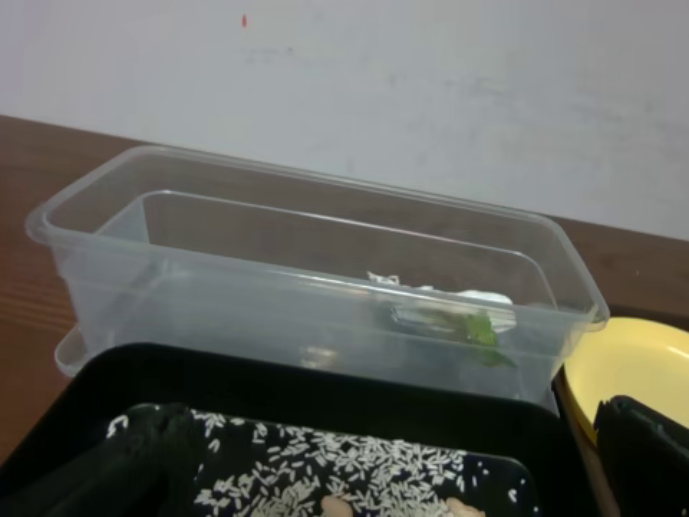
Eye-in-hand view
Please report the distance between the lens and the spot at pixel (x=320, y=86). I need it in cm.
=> Roughly 55.2 cm.
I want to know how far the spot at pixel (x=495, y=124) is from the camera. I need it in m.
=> 0.543 m from the camera.
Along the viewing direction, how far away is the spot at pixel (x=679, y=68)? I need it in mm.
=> Around 481 mm.
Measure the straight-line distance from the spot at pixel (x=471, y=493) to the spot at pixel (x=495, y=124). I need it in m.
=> I get 0.426 m.
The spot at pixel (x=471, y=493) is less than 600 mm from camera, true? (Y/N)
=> Y
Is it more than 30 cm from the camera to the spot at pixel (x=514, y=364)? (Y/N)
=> N
